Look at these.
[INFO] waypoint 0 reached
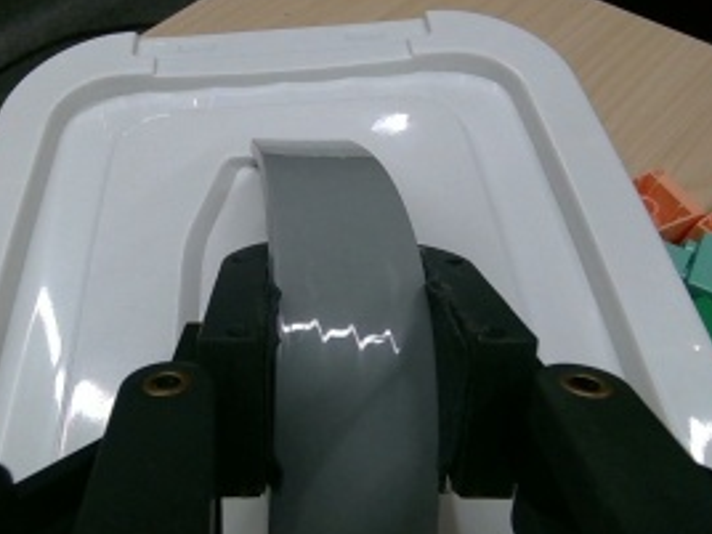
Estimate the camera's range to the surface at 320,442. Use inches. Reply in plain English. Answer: The distance from the camera to the surface at 320,442 is 3.3 in.
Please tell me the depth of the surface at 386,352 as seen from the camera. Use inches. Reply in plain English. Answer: Seen from the camera, the surface at 386,352 lies at a depth of 3.5 in.
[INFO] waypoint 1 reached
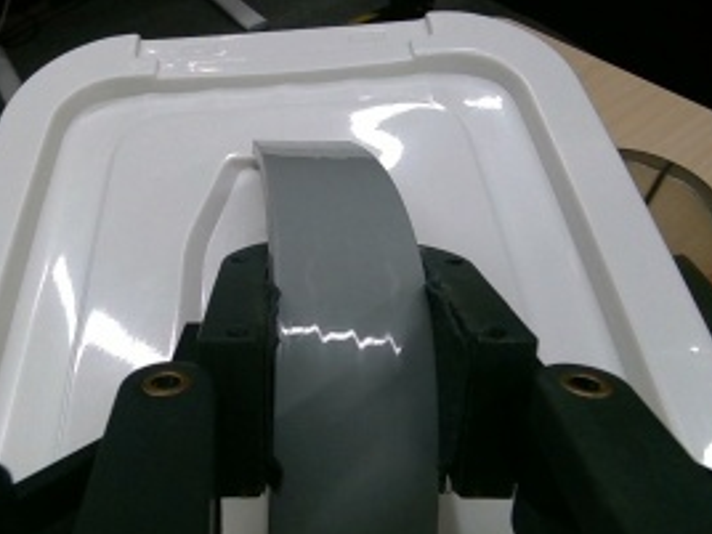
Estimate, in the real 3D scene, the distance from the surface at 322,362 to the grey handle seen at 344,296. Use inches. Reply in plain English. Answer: The 3D distance between the surface at 322,362 and the grey handle seen at 344,296 comes to 0.5 in.
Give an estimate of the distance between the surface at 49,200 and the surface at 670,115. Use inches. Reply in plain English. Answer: In the real scene, the surface at 49,200 and the surface at 670,115 are separated by 19.2 in, point to point.
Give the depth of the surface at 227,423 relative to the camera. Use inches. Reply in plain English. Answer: As far as I can tell, the surface at 227,423 is 3.0 in from the camera.
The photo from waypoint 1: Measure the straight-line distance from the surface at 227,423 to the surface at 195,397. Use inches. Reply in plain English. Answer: distance from the surface at 227,423 to the surface at 195,397 is roughly 0.4 in
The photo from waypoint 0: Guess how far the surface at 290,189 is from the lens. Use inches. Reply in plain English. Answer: Seen from the camera, the surface at 290,189 lies at a depth of 4.5 in.
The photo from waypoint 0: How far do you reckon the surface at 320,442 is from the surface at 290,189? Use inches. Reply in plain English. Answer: Going straight from the surface at 320,442 to the surface at 290,189 covers 2.0 in.
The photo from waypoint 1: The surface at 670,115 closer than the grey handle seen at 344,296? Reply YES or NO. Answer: NO
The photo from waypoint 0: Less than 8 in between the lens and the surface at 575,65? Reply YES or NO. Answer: NO
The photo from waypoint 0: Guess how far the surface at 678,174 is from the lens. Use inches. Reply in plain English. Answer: Measured from the camera, the surface at 678,174 is 13.3 in away.
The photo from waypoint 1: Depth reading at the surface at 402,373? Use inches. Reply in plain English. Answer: As far as I can tell, the surface at 402,373 is 3.4 in from the camera.
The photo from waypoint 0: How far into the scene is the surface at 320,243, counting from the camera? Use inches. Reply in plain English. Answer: As far as I can tell, the surface at 320,243 is 3.9 in from the camera.
